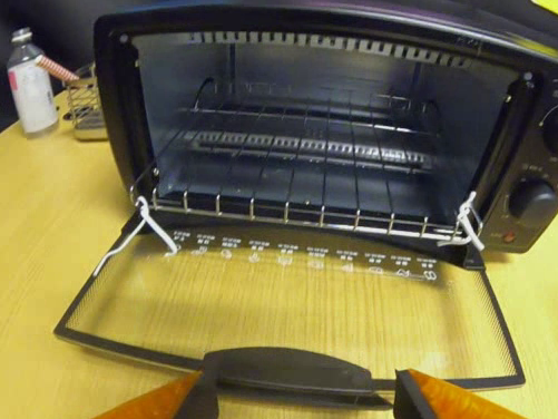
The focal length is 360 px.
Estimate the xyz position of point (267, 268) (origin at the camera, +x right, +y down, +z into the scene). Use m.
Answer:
(-0.008, 0.047, 0.254)

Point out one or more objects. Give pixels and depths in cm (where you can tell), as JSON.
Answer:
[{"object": "handle", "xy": [294, 368], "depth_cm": 16.1}, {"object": "toaster oven", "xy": [350, 124]}, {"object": "small bottle", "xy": [32, 84], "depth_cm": 38.4}, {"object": "wire rack", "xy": [294, 179]}]

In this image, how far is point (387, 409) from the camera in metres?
0.166

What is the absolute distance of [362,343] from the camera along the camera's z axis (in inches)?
8.00

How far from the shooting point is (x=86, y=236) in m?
0.279

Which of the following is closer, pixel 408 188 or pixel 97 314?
pixel 97 314

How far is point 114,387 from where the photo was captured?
176 millimetres

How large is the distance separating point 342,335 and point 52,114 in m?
0.505

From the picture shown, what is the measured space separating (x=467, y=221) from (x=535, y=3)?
2.443 feet

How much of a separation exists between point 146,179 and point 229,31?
0.142 m

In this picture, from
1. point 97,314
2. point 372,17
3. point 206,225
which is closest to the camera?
point 372,17

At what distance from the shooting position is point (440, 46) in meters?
0.160

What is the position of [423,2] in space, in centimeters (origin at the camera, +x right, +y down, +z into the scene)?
(27.3, -47.6, 56.8)

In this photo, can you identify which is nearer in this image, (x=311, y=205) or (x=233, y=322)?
(x=233, y=322)

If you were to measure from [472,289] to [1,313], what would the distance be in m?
0.363

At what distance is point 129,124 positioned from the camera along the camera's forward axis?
23.2 cm

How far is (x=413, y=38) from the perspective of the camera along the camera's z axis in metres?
0.160

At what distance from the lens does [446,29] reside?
0.153 meters
